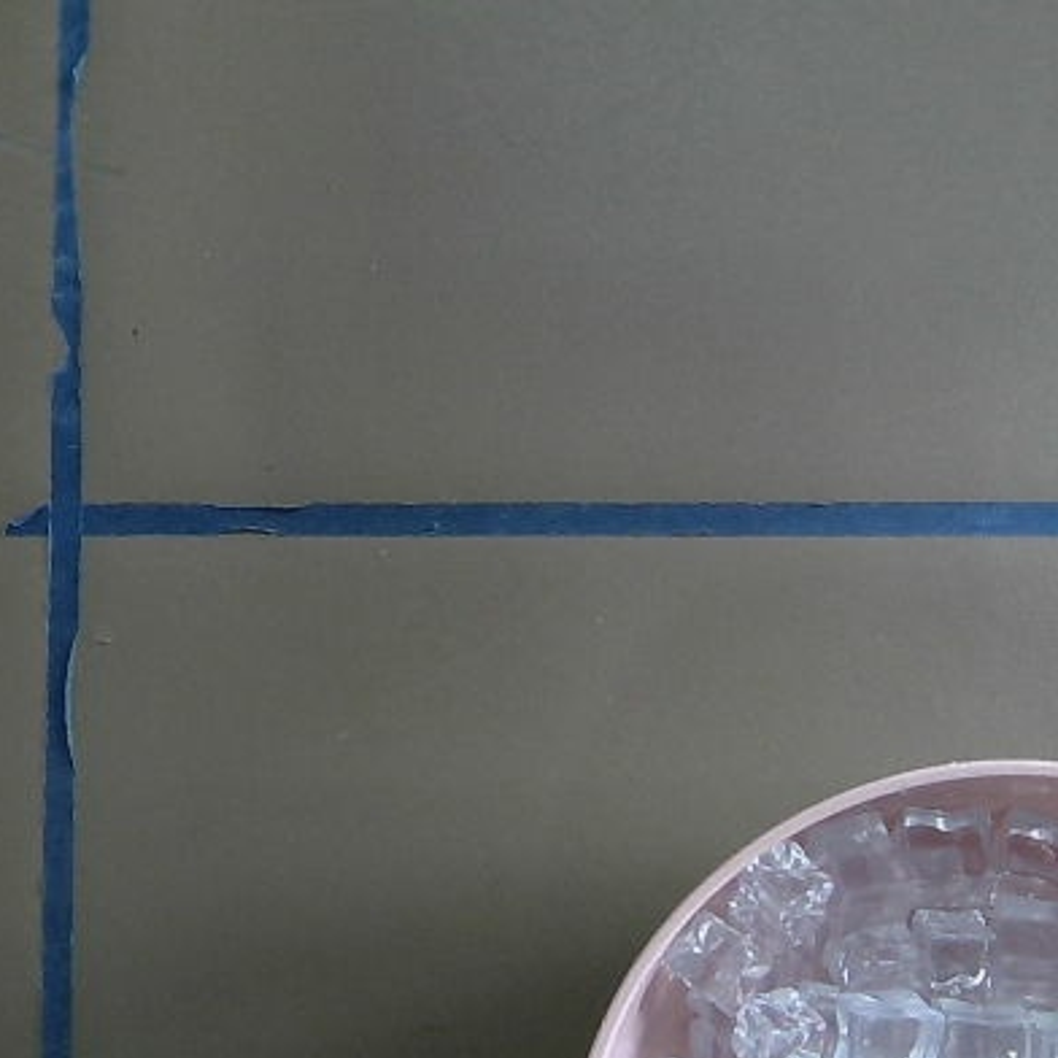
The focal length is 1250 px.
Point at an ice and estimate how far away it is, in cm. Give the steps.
Location: (954, 937)
Opposite edges: (948, 996), (952, 909)
Size in pixels = sqrt((952 - 948)^2 + (996 - 909)^2) = 87 px
Physical size: about 2.2 cm
Depth = focal length * physical size / size in pixels = 1250 * 2.2 / 87 = 31.6 cm
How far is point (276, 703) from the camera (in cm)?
38.2
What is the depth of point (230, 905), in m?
0.383
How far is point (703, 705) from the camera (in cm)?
37.7
